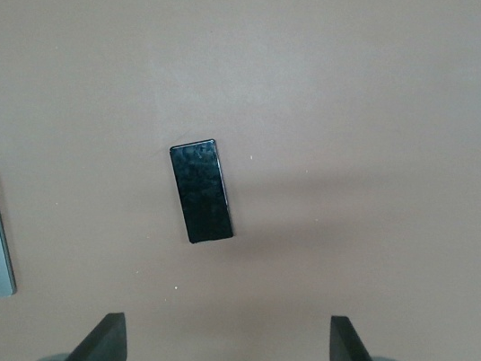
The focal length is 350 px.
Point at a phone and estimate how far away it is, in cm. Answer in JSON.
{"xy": [195, 160], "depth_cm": 53.3}
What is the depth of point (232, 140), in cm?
53.7
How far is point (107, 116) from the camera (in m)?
0.529
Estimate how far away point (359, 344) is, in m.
0.123
